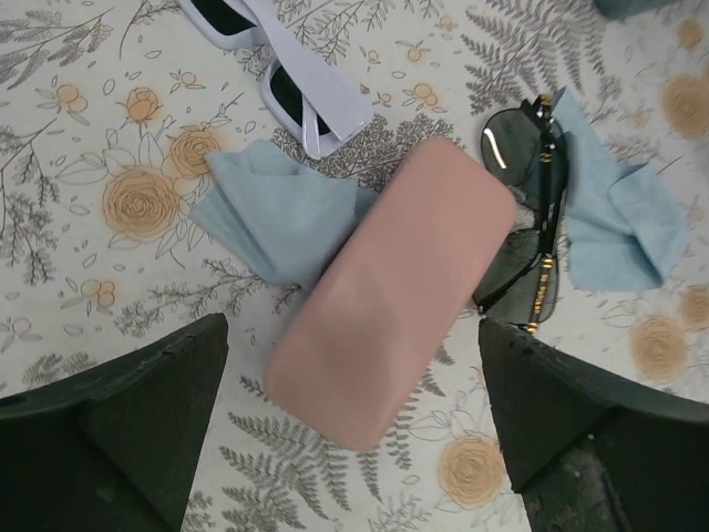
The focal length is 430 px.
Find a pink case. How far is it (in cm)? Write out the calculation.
Position in the image: (352, 355)
Edges: (309, 424), (477, 163)
Apparent size = √((477 - 309)² + (424 - 163)²) = 310 px
Actual size ≈ 16.1 cm
Distance from the camera = focal length · actual size / apparent size = 430 · 16.1 / 310 = 22.3 cm
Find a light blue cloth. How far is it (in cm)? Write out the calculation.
Position in the image: (284, 216)
Edges: (236, 254), (301, 164)
Apparent size = √((301 - 236)² + (254 - 164)²) = 111 px
Actual size ≈ 6.0 cm
Distance from the camera = focal length · actual size / apparent size = 430 · 6.0 / 111 = 23.2 cm
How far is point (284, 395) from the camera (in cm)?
20.3
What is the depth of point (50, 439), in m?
0.07
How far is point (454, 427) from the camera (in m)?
0.25
